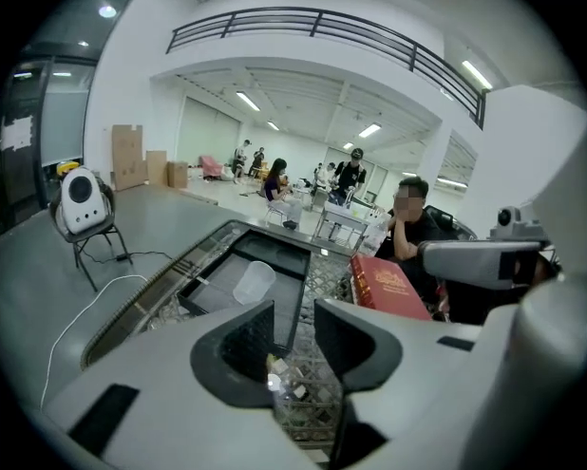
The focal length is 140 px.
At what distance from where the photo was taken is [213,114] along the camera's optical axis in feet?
11.209

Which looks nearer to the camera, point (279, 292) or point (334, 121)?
point (279, 292)

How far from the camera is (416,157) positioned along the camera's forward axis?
3.270m

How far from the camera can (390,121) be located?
218.2 cm

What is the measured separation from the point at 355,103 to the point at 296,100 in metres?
1.432

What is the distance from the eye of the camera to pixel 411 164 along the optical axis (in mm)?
4001

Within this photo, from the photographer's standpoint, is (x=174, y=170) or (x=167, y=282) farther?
(x=174, y=170)

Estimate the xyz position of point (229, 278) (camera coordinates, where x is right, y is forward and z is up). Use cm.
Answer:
(-15.0, 31.2, -10.3)

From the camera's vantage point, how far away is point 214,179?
4321 millimetres

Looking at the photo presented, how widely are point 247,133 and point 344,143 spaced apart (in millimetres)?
3904

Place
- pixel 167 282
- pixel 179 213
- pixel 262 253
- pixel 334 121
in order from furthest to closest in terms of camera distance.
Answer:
pixel 334 121, pixel 179 213, pixel 262 253, pixel 167 282

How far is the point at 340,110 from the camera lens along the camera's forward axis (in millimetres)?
2592

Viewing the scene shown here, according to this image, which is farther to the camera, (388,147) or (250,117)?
(250,117)

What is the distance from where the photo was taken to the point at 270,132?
4.930 m

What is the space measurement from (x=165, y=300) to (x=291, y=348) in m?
0.256

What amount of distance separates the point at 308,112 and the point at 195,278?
459.9 centimetres

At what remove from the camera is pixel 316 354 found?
230mm

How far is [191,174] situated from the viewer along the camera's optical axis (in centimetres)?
355.0

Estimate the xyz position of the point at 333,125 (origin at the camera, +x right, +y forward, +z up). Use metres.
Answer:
(1.238, 3.642, 3.318)

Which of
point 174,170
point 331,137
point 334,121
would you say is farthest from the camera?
point 331,137

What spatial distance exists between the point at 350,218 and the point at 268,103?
4020mm

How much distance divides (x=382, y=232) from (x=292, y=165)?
18.319 ft

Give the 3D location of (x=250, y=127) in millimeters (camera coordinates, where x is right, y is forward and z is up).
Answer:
(-1752, 4878, 4378)
